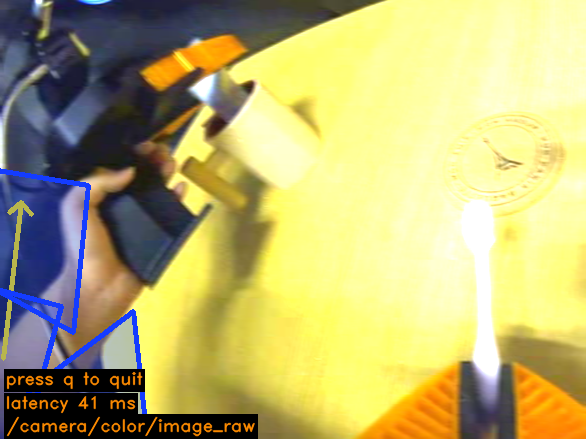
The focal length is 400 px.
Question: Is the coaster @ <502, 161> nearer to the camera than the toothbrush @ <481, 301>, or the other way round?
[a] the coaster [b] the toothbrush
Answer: [b]

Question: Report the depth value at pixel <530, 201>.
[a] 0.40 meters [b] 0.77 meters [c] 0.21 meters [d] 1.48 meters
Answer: [c]

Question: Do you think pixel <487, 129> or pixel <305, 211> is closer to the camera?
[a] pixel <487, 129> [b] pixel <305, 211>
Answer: [a]

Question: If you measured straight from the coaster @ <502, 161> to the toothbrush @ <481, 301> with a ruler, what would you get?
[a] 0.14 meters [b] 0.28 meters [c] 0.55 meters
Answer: [a]

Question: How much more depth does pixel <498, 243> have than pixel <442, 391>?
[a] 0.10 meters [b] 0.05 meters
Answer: [a]

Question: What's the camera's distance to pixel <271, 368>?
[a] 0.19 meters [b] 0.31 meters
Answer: [b]

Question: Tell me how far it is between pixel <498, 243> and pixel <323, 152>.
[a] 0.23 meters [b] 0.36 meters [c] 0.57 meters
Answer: [a]

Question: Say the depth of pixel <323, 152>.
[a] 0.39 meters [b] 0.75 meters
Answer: [a]

